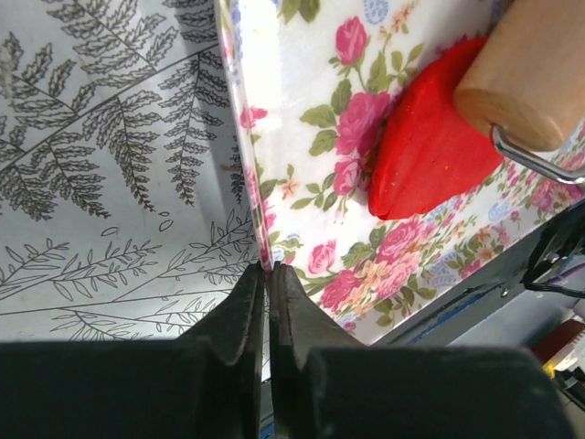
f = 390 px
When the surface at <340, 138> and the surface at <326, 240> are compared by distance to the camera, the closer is the surface at <340, 138>.
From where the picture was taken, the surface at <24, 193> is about 94 millimetres away.
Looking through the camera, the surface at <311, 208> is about 154 millimetres away.
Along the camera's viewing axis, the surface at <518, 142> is 147 millimetres out.
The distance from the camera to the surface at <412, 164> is 160 millimetres.
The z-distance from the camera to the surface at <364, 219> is 181 millimetres.
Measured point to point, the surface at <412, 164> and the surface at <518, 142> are 38 millimetres apart.
